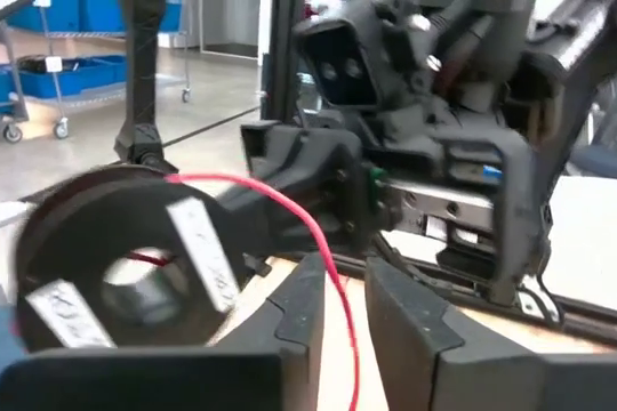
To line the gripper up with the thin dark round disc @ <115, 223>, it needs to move 7 cm left.
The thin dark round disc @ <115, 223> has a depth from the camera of 10 cm.
